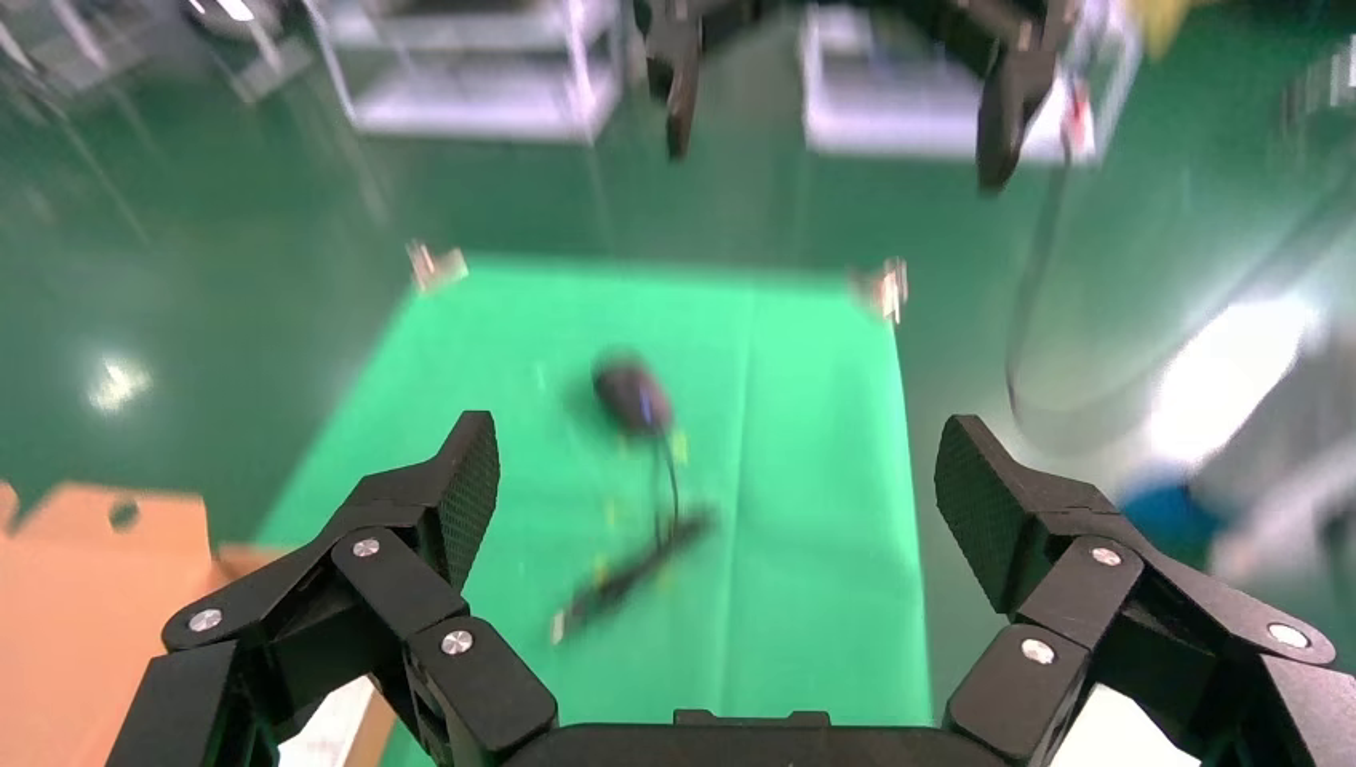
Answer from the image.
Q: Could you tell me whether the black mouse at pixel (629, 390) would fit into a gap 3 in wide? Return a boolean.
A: true
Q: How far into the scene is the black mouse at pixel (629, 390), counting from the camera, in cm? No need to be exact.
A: 66 cm
